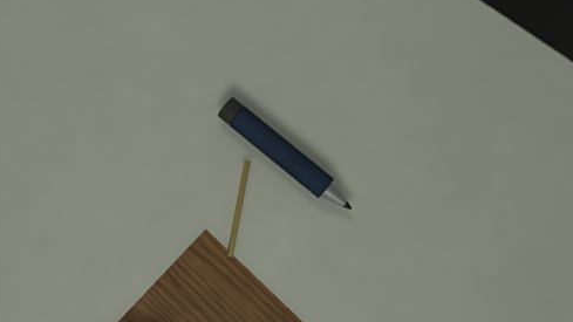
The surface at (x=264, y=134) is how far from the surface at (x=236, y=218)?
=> 65 millimeters.
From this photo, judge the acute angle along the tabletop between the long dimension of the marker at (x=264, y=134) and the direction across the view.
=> 39 degrees.
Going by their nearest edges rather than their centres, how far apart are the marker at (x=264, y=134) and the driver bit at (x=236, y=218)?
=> 11 millimeters.
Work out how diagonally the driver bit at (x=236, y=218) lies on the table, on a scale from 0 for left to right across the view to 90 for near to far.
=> 80 degrees.
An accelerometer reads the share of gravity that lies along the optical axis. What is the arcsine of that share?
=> 85 degrees.
